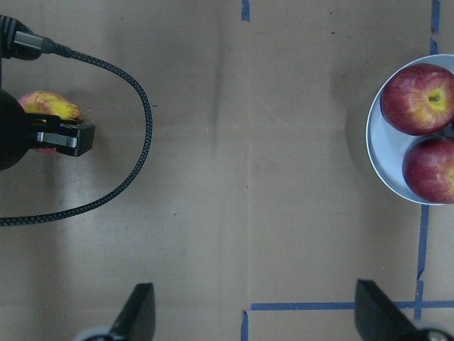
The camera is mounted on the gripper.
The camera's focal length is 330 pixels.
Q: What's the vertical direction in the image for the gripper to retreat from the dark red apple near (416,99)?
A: Down.
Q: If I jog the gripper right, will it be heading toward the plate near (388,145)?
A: Yes.
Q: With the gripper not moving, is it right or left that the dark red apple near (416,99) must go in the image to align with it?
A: Left.
